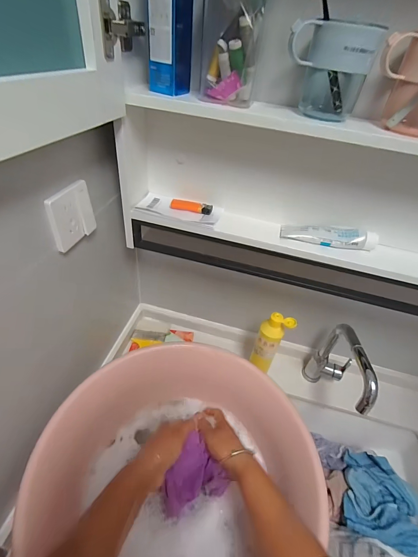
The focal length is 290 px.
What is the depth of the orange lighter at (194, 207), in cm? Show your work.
Edge pixels: (170, 203), (212, 210)
True size: about 8.3 cm
Size in the image = sqrt((212 - 170)^2 + (210 - 203)^2) = 43 px
Distance from the camera = focal length * true size / size in the image = 290 * 8.3 / 43 = 56.0 cm
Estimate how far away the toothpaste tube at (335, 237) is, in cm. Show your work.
Edge pixels: (280, 232), (378, 241)
True size: about 17.8 cm
Size in the image = sqrt((378 - 280)^2 + (241 - 232)^2) = 98 px
Distance from the camera = focal length * true size / size in the image = 290 * 17.8 / 98 = 52.7 cm
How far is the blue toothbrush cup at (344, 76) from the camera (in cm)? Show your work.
Edge pixels: (338, 19), (338, 122)
True size: about 13.7 cm
Size in the image = 122 - 19 = 103 px
Distance from the camera = focal length * true size / size in the image = 290 * 13.7 / 103 = 38.6 cm
